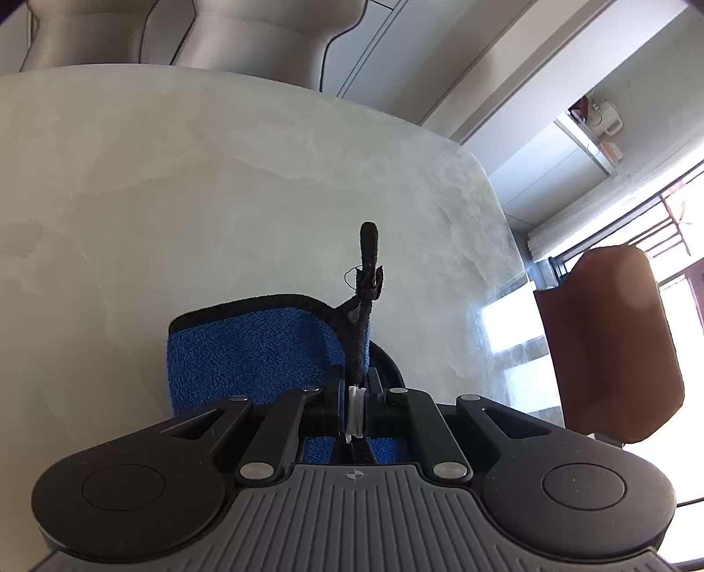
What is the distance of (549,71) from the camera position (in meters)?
0.737

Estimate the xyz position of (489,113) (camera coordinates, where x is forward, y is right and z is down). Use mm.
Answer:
(947, 468, -639)

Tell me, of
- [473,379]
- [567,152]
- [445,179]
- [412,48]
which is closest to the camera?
[473,379]

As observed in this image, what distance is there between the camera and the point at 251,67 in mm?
675

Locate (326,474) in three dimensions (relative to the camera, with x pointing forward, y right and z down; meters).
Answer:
(0.061, -0.006, 0.037)

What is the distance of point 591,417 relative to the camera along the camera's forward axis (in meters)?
0.623

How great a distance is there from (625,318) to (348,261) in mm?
696

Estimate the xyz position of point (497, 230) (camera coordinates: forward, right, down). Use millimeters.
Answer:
(408, 193, -91)

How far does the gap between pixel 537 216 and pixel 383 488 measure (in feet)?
7.451

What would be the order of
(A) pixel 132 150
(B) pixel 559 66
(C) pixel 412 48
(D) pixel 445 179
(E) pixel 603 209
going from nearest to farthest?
(A) pixel 132 150, (D) pixel 445 179, (B) pixel 559 66, (C) pixel 412 48, (E) pixel 603 209

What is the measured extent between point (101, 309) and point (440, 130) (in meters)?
1.305

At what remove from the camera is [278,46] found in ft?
2.180

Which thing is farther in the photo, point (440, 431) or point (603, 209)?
point (603, 209)

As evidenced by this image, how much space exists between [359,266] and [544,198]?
1948 millimetres

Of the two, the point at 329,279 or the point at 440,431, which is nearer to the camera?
the point at 440,431

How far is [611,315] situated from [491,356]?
53.7cm

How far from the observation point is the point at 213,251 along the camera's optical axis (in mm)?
213

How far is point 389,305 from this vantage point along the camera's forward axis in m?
0.267

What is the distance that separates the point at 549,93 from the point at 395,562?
1.277 metres

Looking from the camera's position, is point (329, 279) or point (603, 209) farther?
point (603, 209)

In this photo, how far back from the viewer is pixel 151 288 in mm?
183

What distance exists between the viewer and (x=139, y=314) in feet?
0.568

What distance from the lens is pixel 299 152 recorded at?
0.291 meters
